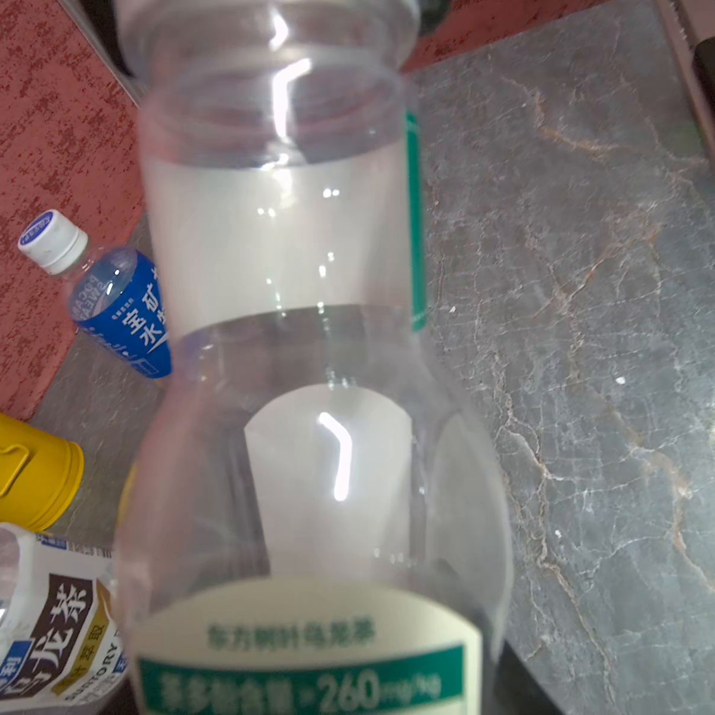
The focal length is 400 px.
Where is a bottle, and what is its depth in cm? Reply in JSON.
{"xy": [111, 291], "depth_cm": 25.4}
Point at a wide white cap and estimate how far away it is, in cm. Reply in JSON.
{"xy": [51, 239], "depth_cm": 23.1}
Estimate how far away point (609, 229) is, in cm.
31.7
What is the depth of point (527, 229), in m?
0.35
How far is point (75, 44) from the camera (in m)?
0.63
